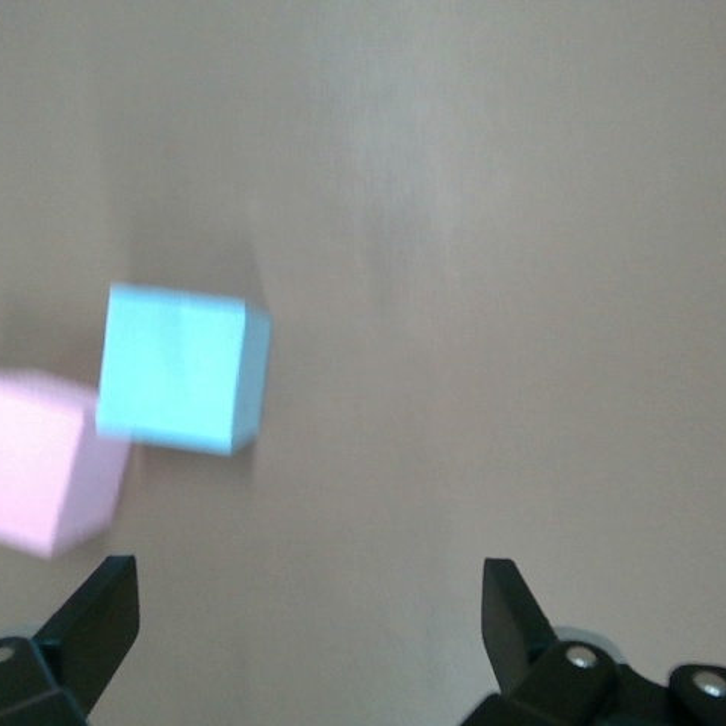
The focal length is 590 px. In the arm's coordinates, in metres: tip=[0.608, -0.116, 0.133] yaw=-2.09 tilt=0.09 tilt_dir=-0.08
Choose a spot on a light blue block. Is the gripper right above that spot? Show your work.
Light blue block: at (180, 368)
Spot straight below the gripper: (337, 486)
Error right in the image ≈ -0.061 m
Error up in the image ≈ 0.063 m
Image right, in the arm's axes = (cos(yaw), sin(yaw)) = (cos(-2.09), sin(-2.09)) = (-0.496, -0.868)
Image up, in the arm's axes = (-sin(yaw), cos(yaw)) = (0.868, -0.496)
Move = error right * image right + error up * image up = -0.061 * (-0.496, -0.868) + 0.063 * (0.868, -0.496) = (0.085, 0.022) m
Target = tip + move = (0.608, -0.116) + (0.085, 0.022) = (0.693, -0.094) m
Length of the move = sqrt(0.085^2 + 0.022^2) = 0.088 m
Lined up (within 0.02 m)? 0.088 >= 0.02, so no
